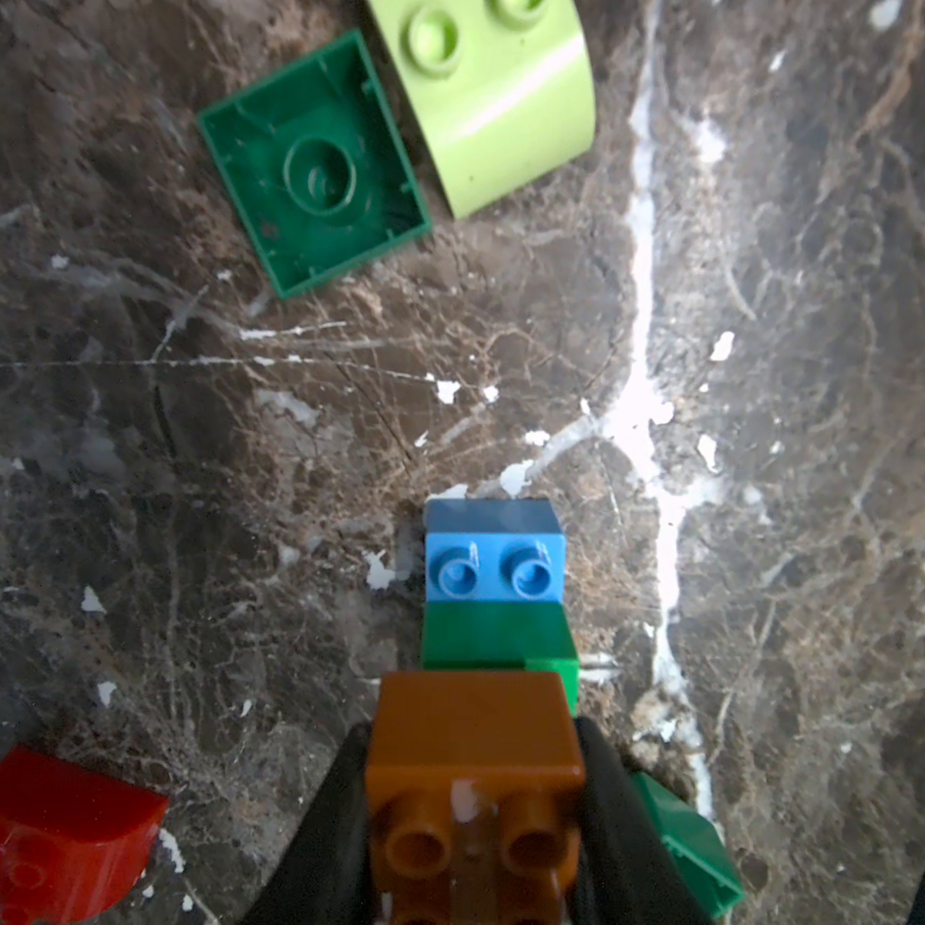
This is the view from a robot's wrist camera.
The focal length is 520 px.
1. will need to grip the small light blue square brick at <497, 544>, how wide is it
3.2 cm
